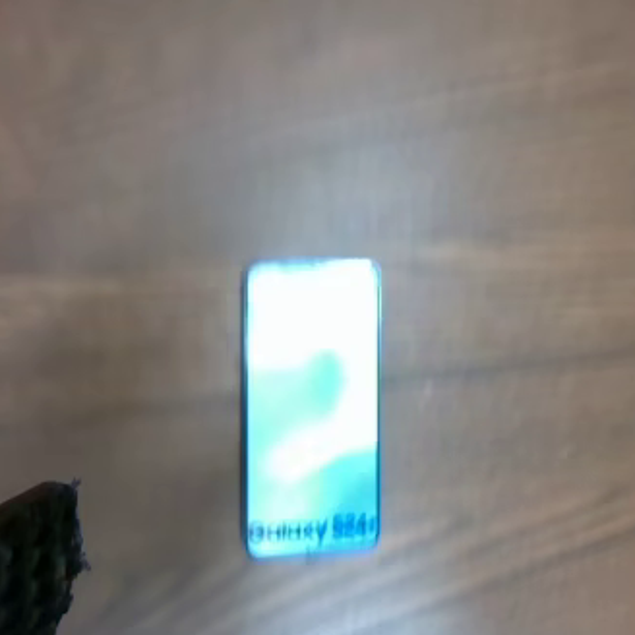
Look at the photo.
the phone z distance from camera (inches) ... 14
the phone maximum length (inches) ... 6
gripper opening for the phone (inches) ... 3
